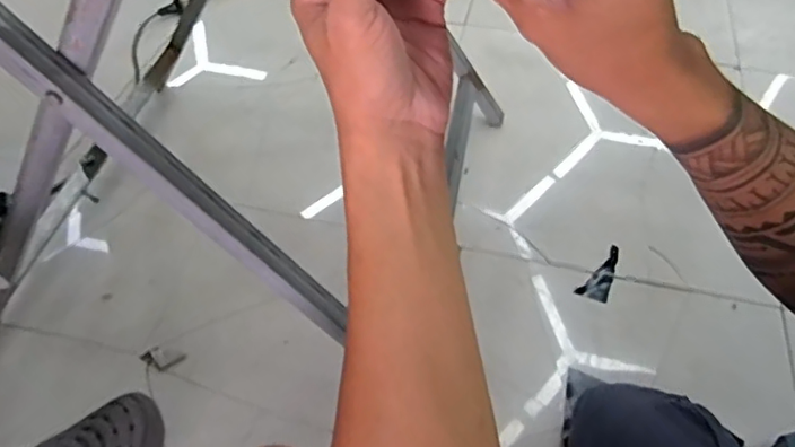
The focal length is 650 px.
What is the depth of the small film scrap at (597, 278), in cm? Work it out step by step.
Opposite edges: (617, 246), (577, 295)
Actual span ≈ 9.8 cm
Apparent span = √((617 - 577)² + (295 - 246)²) = 63 px
Depth = focal length × actual span / apparent span = 650 × 9.8 / 63 = 101.1 cm
